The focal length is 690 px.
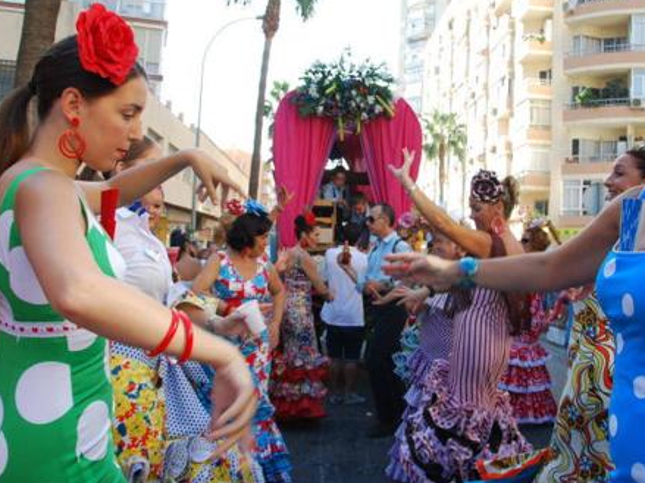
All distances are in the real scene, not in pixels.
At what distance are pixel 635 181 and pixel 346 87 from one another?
7522 mm

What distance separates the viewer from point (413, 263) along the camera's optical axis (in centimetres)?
252

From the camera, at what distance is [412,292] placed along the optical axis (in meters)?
4.87

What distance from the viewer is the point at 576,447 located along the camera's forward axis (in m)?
3.24

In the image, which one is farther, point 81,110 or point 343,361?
point 343,361

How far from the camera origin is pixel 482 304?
4736 mm

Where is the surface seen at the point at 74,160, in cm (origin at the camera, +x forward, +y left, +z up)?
(192, 67, 22)

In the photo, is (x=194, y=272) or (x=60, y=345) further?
(x=194, y=272)

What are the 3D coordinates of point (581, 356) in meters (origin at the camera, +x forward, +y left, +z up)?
(3.68, -1.41, -0.63)

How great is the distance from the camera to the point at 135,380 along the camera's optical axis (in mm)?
3873

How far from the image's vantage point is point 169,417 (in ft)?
15.1

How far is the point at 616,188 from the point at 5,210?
344 centimetres

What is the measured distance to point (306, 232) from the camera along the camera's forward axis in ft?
28.7

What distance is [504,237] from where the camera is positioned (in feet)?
14.6

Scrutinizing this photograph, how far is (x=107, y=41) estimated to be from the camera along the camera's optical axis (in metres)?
1.84

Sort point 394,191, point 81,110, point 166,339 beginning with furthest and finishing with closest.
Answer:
point 394,191, point 81,110, point 166,339

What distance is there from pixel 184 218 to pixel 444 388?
43.4 metres

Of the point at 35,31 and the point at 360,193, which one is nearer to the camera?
the point at 35,31

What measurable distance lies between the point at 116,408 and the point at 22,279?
89.0 inches

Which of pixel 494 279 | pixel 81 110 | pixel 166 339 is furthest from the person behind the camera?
pixel 494 279

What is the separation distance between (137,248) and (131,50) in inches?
88.8

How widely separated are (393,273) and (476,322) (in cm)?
234

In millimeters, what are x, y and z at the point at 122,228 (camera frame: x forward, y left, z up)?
(4053, 1150, 78)
